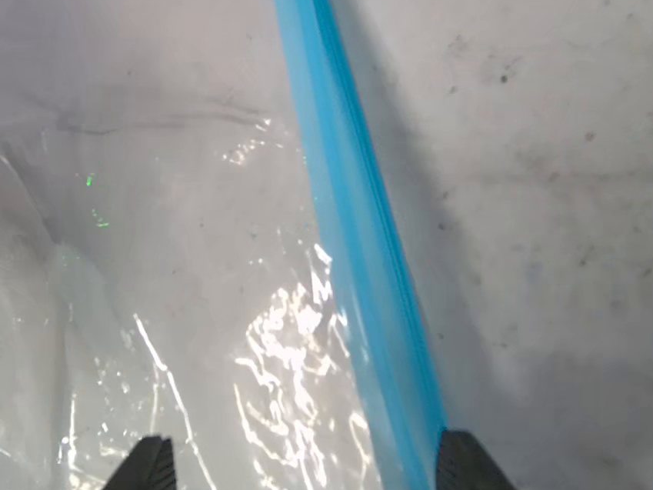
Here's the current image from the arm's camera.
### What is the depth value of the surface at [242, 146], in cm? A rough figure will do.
~14 centimeters

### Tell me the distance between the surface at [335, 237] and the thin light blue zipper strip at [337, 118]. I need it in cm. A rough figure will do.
~3 centimeters

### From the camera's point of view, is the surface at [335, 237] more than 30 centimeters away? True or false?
False

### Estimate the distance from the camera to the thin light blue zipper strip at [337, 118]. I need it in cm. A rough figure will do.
~12 centimeters

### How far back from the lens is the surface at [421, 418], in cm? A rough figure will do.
~12 centimeters

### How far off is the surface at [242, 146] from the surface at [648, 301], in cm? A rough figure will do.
~10 centimeters

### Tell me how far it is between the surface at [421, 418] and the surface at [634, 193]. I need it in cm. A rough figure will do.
~6 centimeters

